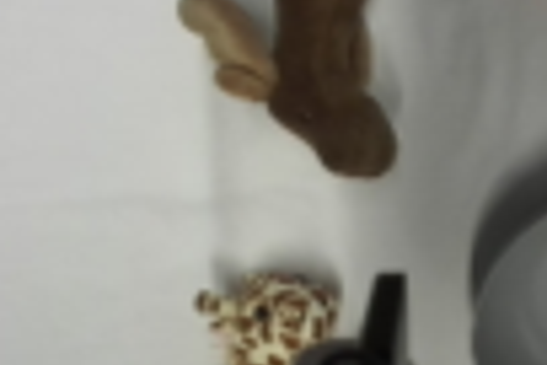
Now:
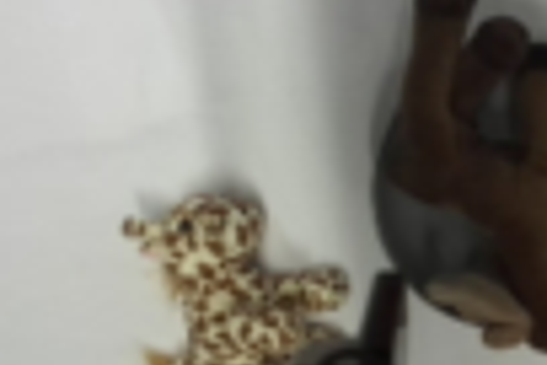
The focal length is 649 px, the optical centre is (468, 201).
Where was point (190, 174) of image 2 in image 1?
[272, 250]
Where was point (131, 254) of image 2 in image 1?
[200, 327]
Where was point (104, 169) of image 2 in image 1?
[183, 232]
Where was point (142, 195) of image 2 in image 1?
[216, 261]
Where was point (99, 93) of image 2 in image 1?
[190, 157]
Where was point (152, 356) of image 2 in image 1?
out of view
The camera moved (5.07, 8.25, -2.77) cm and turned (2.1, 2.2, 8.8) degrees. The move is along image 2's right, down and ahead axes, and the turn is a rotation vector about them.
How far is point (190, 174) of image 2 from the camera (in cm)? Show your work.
Same point in image 1: (272, 250)
Lens distortion: small
Corrected for the turn = (272, 250) rotated by (-2.1, -2.2, -8.8) degrees = (256, 307)
Disparity in y = 307 - 174 = 133 px
Pixels from centre = 307 - 201 = 106 px
Depth = (focal length * move down - pixels from centre * move ahead) / disparity = (649 * 8.25 - 106 * (-2.77)) / 133 = (5354.25 - (-293.62)) / 133 = 5647.87 / 133 = 42.5 cm
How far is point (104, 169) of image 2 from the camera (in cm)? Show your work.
Same point in image 1: (183, 232)
Lens distortion: small
Corrected for the turn = (183, 232) rotated by (-2.1, -2.2, -8.8) degrees = (162, 303)
Disparity in y = 303 - 169 = 134 px
Pixels from centre = 303 - 201 = 102 px
Depth = (focal length * move down - pixels from centre * move ahead) / disparity = (649 * 8.25 - 102 * (-2.77)) / 134 = (5354.25 - (-282.54)) / 134 = 5636.79 / 134 = 42.1 cm
